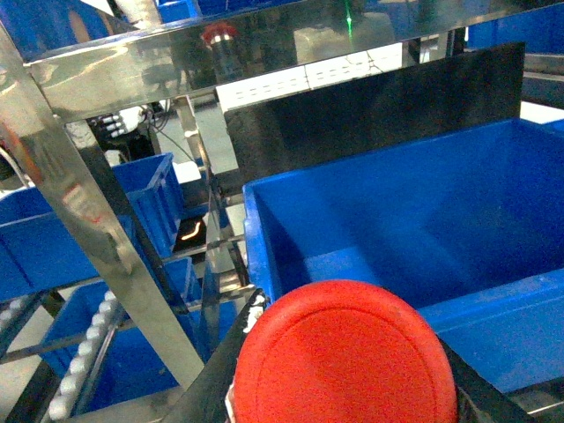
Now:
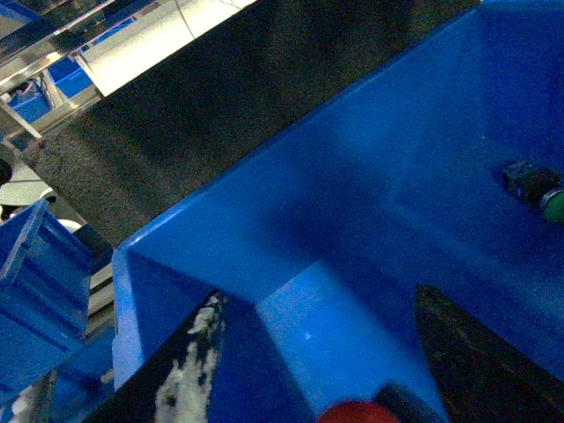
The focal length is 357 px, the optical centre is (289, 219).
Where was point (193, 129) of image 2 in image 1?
[315, 133]
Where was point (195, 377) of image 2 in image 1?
on the gripper
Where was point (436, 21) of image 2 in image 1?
[485, 119]
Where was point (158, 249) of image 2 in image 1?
[267, 194]
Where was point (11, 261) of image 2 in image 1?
[156, 178]
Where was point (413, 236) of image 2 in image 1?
[425, 250]
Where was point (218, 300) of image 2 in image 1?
on the gripper
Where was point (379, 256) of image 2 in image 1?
[397, 254]
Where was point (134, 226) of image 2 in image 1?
[259, 175]
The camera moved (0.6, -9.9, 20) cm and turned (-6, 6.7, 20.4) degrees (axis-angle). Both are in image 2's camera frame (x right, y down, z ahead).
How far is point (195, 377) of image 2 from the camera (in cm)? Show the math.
Match in image 1: it moves with the camera, so can't triangulate
Estimated depth ≈ 7.6 cm
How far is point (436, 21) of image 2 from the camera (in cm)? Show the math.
Match in image 1: (485, 119)
Lens distortion: small
Corrected for the turn = (485, 119) rotated by (6, -6.7, -20.4) degrees = (389, 29)
Disparity in x = 389 − 436 = -47 px
Pixels from centre = 389 − 289 = 100 px
Depth = (focal length × move right − pixels from centre × move ahead) ÷ disparity = (357 × 0.6 − 100 × 20) ÷ (-47) = (214.2 − 2000) ÷ (-47) = -1785.8 ÷ (-47) = 38.0 cm
